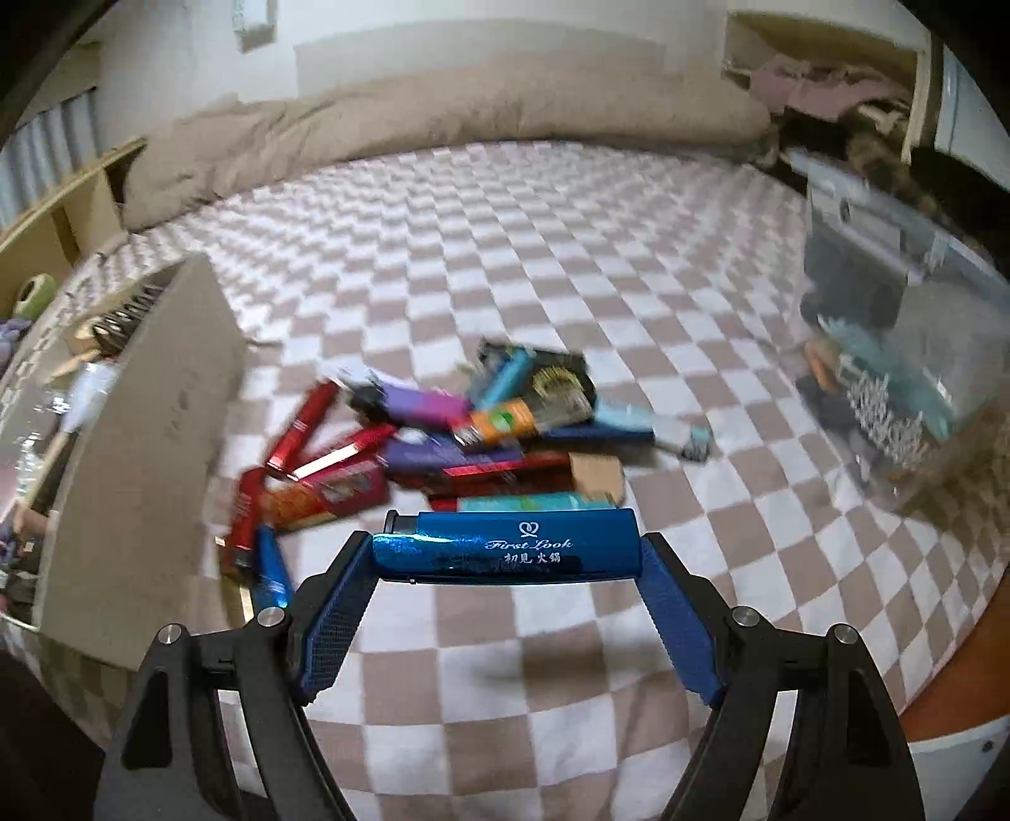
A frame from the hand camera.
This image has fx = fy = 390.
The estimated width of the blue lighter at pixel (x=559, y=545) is 2.1 cm.
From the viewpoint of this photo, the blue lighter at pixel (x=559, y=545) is 10.8 cm away.
